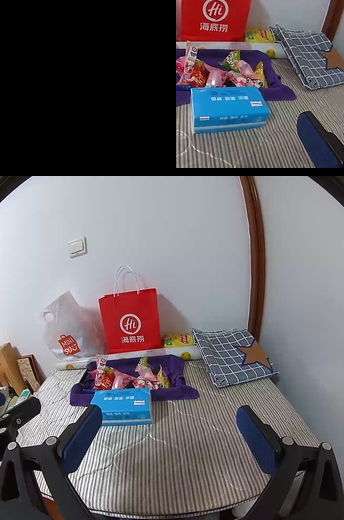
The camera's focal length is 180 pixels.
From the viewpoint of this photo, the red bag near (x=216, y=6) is 0.535 m away.
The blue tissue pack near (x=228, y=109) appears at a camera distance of 0.349 m.
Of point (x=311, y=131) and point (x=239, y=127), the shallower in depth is point (x=311, y=131).
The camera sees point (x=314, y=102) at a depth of 0.527 m.
